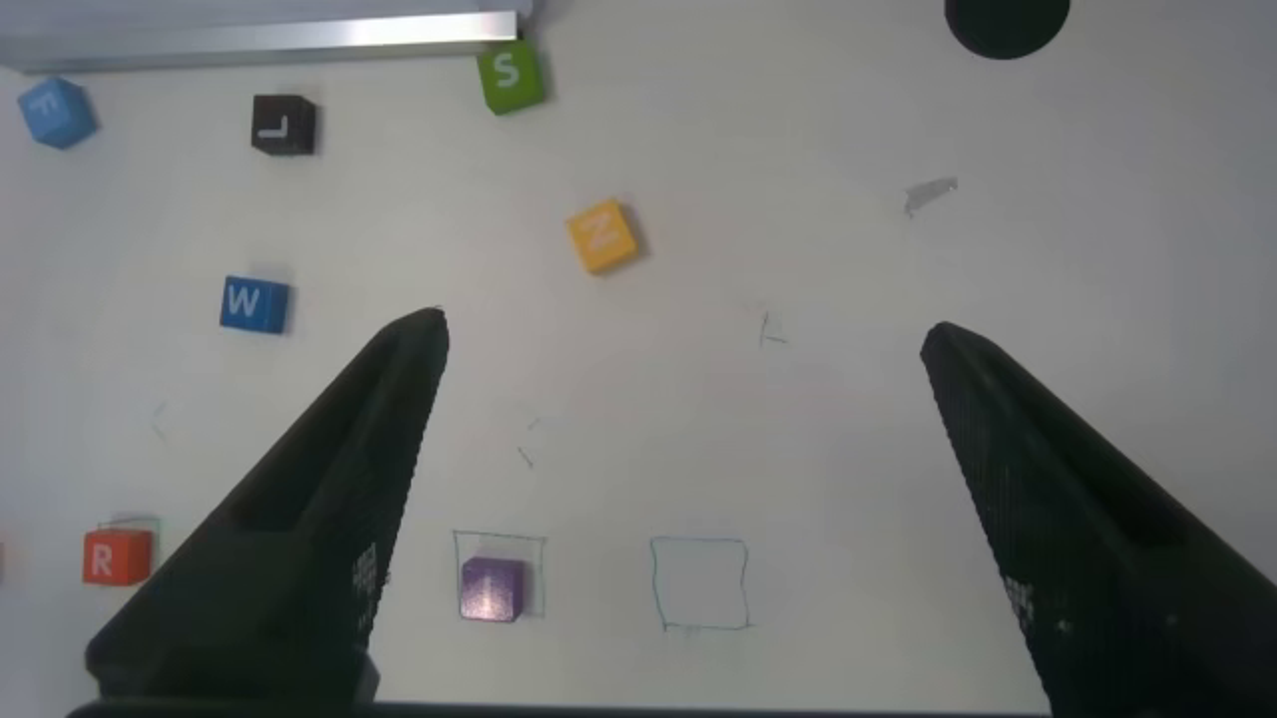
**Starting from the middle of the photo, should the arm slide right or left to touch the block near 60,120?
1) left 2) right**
1

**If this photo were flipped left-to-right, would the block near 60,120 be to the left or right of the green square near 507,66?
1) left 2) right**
2

